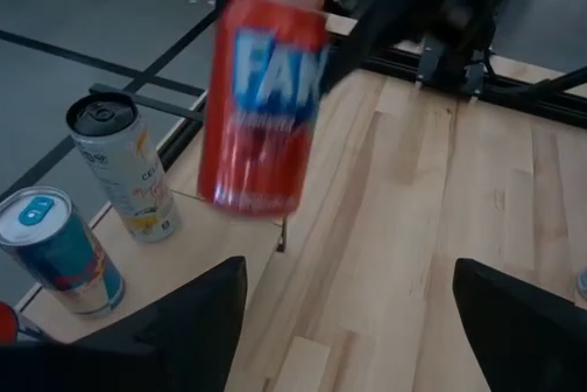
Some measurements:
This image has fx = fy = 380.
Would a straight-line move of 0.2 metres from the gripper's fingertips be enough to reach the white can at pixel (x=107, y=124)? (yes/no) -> no
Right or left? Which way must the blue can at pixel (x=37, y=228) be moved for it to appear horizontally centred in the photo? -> right
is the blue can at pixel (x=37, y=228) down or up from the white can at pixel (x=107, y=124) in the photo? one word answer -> down
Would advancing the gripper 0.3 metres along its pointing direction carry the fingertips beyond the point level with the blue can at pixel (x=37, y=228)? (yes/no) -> yes
